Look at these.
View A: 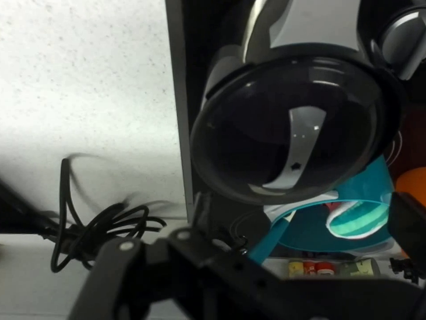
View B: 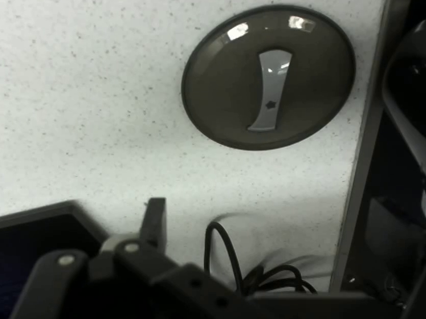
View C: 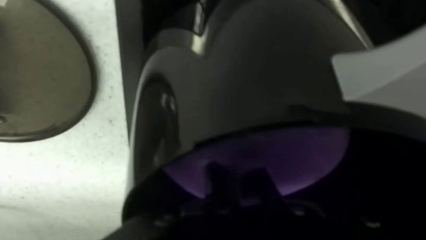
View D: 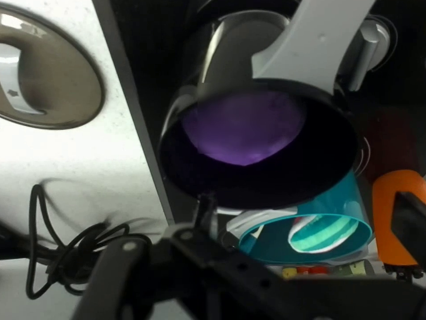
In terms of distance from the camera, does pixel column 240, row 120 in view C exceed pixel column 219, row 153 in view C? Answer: No
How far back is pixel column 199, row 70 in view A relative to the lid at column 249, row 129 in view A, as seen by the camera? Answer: Pixel column 199, row 70 in view A is farther by 8.9cm.
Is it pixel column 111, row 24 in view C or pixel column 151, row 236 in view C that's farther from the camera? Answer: Pixel column 111, row 24 in view C is more distant.
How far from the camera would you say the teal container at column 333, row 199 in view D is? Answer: That's 23.7cm.
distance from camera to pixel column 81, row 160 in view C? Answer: 26.5cm or so.
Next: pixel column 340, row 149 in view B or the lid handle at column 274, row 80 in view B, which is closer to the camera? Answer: The lid handle at column 274, row 80 in view B is the nearer one.
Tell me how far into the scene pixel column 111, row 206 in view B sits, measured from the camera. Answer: 34.4cm.
